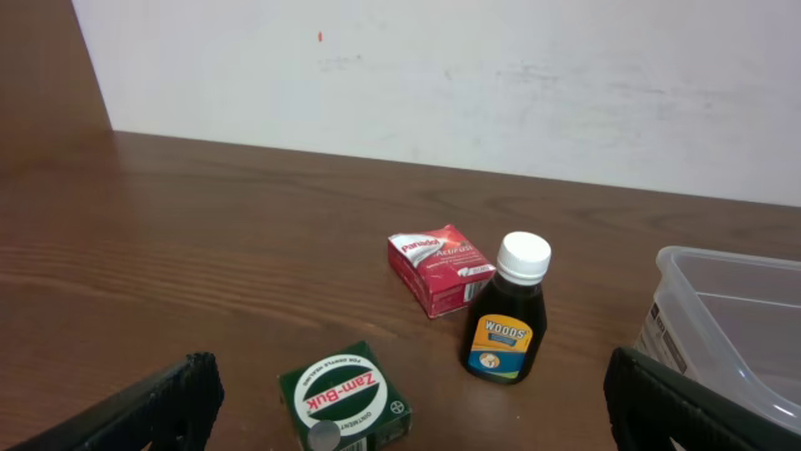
Input: Given the red-and-white packet and the green box at (338, 392), which one is farther from the end-effector's fingertips?
Output: The red-and-white packet
Input: For the red-and-white packet at (443, 268) to reach the location of the container at (719, 282), what distances along the camera's left/right, up/down and forward/back are needed?
Output: 0.186 m to the right; 0.004 m down; 0.062 m back
